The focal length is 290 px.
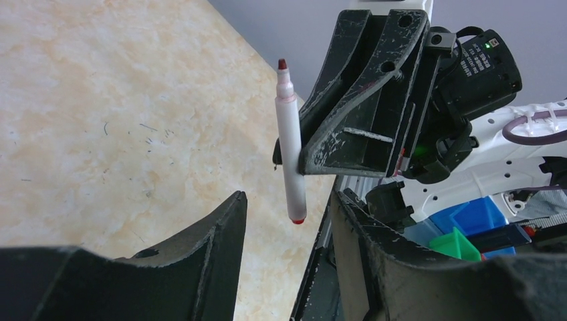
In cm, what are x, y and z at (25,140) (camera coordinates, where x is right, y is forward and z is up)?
(-28.3, 30.8, 2.2)

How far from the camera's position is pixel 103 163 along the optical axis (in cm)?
34.9

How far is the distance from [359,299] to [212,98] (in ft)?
1.605

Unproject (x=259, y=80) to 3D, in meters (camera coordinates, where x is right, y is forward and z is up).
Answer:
(-0.065, 0.643, 0.178)

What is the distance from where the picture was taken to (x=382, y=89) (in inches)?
7.12

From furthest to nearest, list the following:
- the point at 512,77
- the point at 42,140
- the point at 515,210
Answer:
the point at 515,210
the point at 42,140
the point at 512,77

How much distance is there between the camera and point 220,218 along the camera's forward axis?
4.15 inches

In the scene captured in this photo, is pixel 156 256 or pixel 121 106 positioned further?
pixel 121 106

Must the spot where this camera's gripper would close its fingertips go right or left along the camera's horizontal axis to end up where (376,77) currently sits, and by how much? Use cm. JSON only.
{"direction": "right", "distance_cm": 4.8}

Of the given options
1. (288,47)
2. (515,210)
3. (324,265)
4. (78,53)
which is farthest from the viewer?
(515,210)

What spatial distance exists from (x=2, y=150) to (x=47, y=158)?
3.6 centimetres

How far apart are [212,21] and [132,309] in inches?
26.95

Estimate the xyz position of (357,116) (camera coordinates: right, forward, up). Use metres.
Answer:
(0.038, 0.161, 0.024)

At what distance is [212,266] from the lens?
0.268 feet

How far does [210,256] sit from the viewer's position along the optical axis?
0.079 metres

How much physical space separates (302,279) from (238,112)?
0.318 meters

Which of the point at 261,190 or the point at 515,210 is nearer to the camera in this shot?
the point at 261,190

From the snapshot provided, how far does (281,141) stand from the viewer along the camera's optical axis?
12.6 cm

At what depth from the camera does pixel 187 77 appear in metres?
0.505

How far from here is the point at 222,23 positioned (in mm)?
653

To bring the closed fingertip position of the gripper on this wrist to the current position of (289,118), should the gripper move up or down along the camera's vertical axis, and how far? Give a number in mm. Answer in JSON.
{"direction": "up", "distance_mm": 36}

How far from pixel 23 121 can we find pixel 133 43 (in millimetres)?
211

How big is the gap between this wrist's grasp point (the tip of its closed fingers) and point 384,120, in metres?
0.081

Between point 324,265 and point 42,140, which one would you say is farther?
point 324,265

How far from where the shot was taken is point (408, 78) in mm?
174

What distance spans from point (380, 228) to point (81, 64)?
453 mm

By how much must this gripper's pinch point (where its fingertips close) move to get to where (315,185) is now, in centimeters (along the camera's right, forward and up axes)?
(5.8, 45.4, -3.3)
